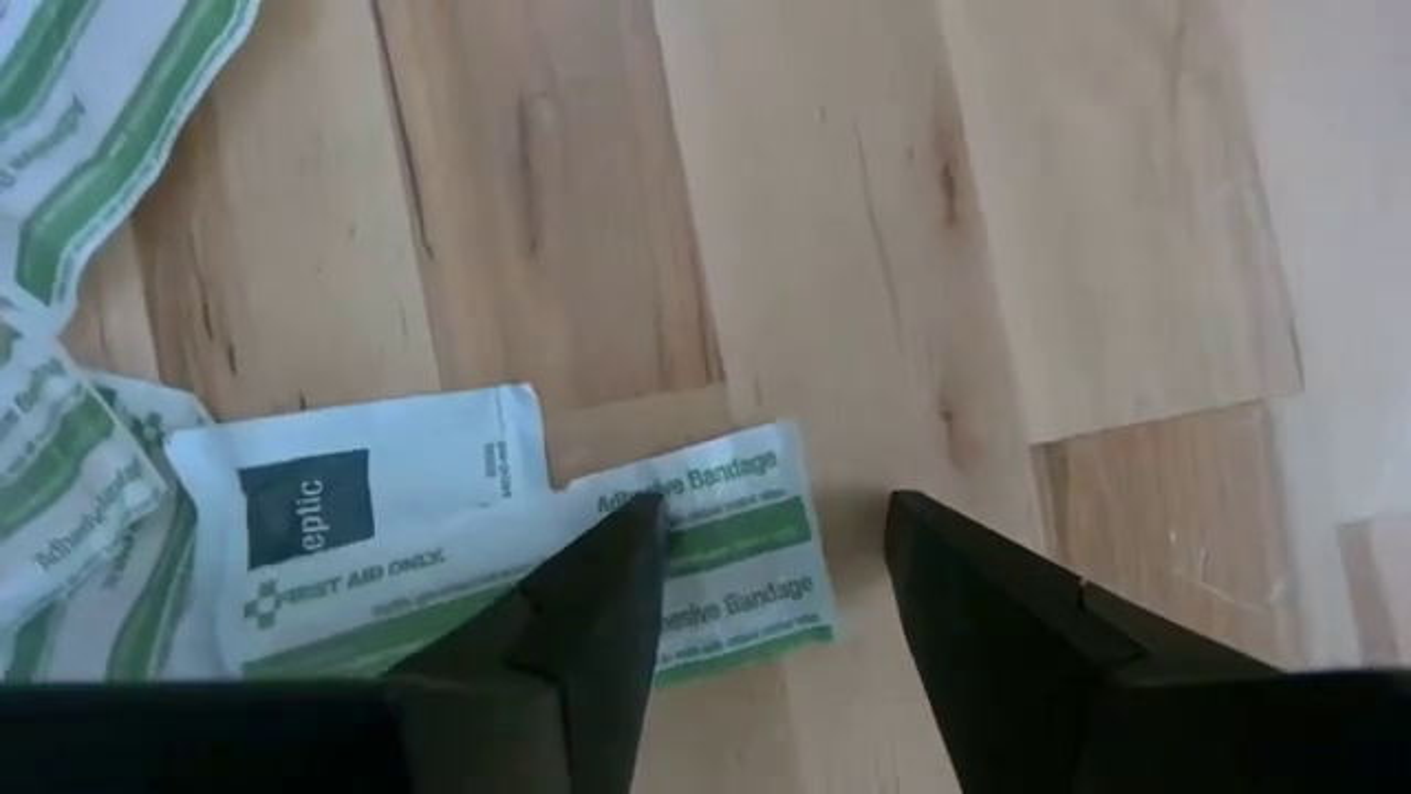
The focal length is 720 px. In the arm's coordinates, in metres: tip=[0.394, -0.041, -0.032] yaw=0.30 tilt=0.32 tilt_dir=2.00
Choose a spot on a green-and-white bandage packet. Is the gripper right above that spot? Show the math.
Green-and-white bandage packet: at (711, 548)
Going straight down, the gripper lands at: (787, 520)
Offset right in the picture: about -0.011 m
Offset up in the picture: about -0.002 m
Picture right, in the arm's axes = (cos(yaw), sin(yaw)) = (cos(0.30), sin(0.30)) = (0.955, 0.296)
Picture up, in the arm's axes = (-sin(yaw), cos(yaw)) = (-0.296, 0.955)
Move = offset right * picture right + offset up * picture up = -0.011 * (0.955, 0.296) + (-0.002) * (-0.296, 0.955) = (-0.010, -0.005) m
Goal = tip + move = (0.394, -0.041) + (-0.010, -0.005) = (0.384, -0.046) m
Length of the move = sqrt((-0.010)^2 + (-0.005)^2) = 0.011 m
Lined up (within 0.02 m)? 0.011 < 0.02, so yes
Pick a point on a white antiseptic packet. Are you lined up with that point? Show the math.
White antiseptic packet: at (362, 519)
Going straight down, the gripper lands at: (787, 520)
Offset right in the picture: about -0.059 m
Offset up in the picture: about 0.003 m
Picture right, in the arm's axes = (cos(yaw), sin(yaw)) = (cos(0.30), sin(0.30)) = (0.955, 0.296)
Picture up, in the arm's axes = (-sin(yaw), cos(yaw)) = (-0.296, 0.955)
Move = offset right * picture right + offset up * picture up = -0.059 * (0.955, 0.296) + 0.003 * (-0.296, 0.955) = (-0.057, -0.015) m
Goal = tip + move = (0.394, -0.041) + (-0.057, -0.015) = (0.337, -0.056) m
Length of the move = sqrt((-0.057)^2 + (-0.015)^2) = 0.059 m
Lined up (within 0.02 m)? 0.059 >= 0.02, so no
